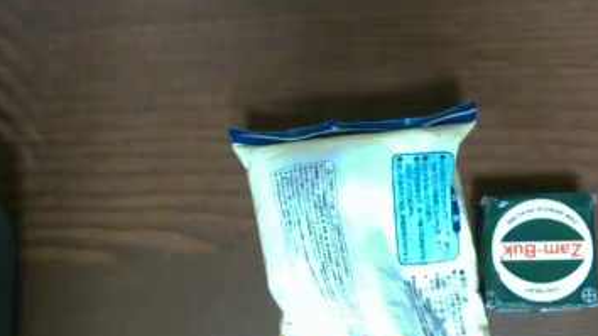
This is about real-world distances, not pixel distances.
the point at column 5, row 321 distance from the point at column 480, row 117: 295 mm
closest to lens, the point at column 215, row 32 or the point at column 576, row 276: the point at column 576, row 276
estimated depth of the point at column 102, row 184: 347 mm
